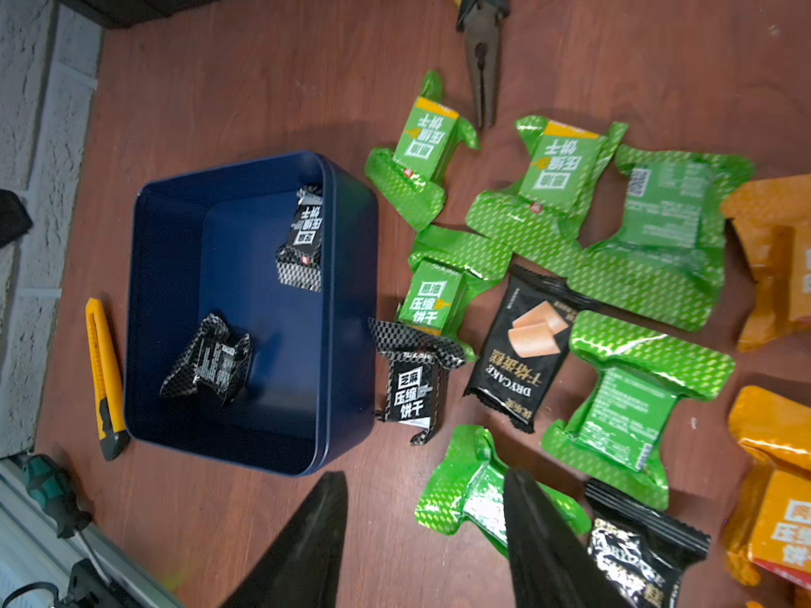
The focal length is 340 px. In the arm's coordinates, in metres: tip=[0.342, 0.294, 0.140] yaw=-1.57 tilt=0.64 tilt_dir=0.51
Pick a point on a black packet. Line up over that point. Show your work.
Black packet: at (509, 383)
Where the gripper would land: (497, 412)
Error right in the image ≈ 0.006 m
Error up in the image ≈ 0.016 m
Image right, in the arm's axes = (cos(yaw), sin(yaw)) = (cos(-1.57), sin(-1.57)) = (0.001, -1.000)
Image up, in the arm's axes = (-sin(yaw), cos(yaw)) = (1.000, 0.001)
Move = error right × image right + error up × image up = 0.006 × (0.001, -1.000) + 0.016 × (1.000, 0.001) = (0.016, -0.006) m
Target = tip + move = (0.342, 0.294) + (0.016, -0.006) = (0.358, 0.288) m
Distance to move = √(0.016² + (-0.006)²) = 0.017 m
Lined up before moving (within 0.02 m)? 0.017 < 0.02, so yes
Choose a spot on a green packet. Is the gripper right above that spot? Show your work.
Green packet: at (658, 370)
Where the gripper would land: (497, 412)
Error right in the image ≈ 0.081 m
Error up in the image ≈ 0.025 m
Image right, in the arm's axes = (cos(yaw), sin(yaw)) = (cos(-1.57), sin(-1.57)) = (0.001, -1.000)
Image up, in the arm's axes = (-sin(yaw), cos(yaw)) = (1.000, 0.001)
Move = error right × image right + error up × image up = 0.081 × (0.001, -1.000) + 0.025 × (1.000, 0.001) = (0.025, -0.081) m
Target = tip + move = (0.342, 0.294) + (0.025, -0.081) = (0.367, 0.213) m
Distance to move = √(0.025² + (-0.081)²) = 0.085 m
Lined up (within 0.02 m)? 0.085 ≥ 0.02, so no
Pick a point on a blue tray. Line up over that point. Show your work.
Blue tray: at (212, 218)
Where the gripper would land: (497, 412)
Error right in the image ≈ -0.267 m
Error up in the image ≈ 0.139 m
Image right, in the arm's axes = (cos(yaw), sin(yaw)) = (cos(-1.57), sin(-1.57)) = (0.001, -1.000)
Image up, in the arm's axes = (-sin(yaw), cos(yaw)) = (1.000, 0.001)
Move = error right × image right + error up × image up = -0.267 × (0.001, -1.000) + 0.139 × (1.000, 0.001) = (0.139, 0.267) m
Target = tip + move = (0.342, 0.294) + (0.139, 0.267) = (0.481, 0.561) m
Distance to move = √(0.139² + 0.267²) = 0.301 m
Lined up before moving (within 0.02 m)? 0.301 ≥ 0.02, so no
